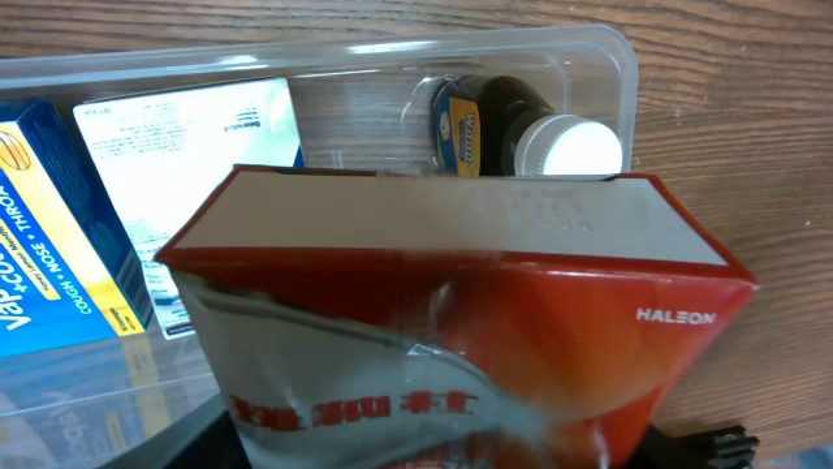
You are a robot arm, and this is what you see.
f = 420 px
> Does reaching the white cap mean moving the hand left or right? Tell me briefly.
Right for the white cap.
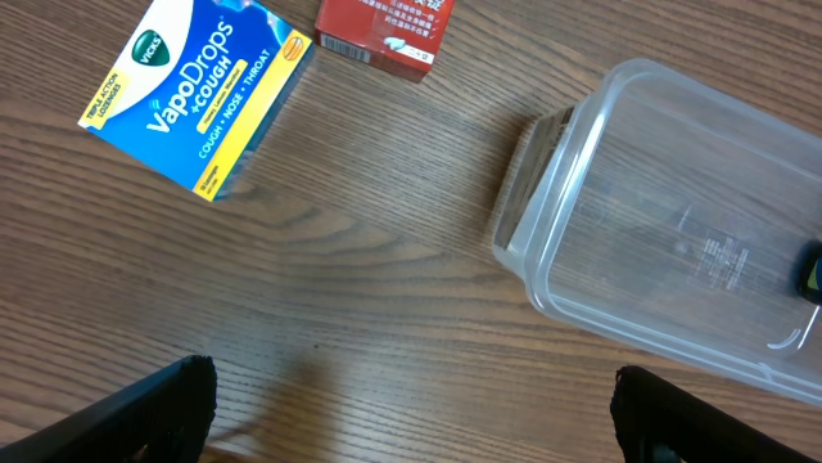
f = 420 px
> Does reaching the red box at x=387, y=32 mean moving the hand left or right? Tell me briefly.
Left for the red box.
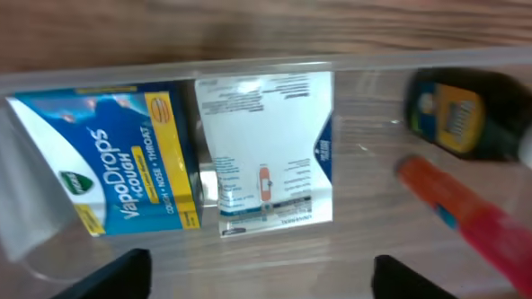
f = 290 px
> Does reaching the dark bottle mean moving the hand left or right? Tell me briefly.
Right for the dark bottle.
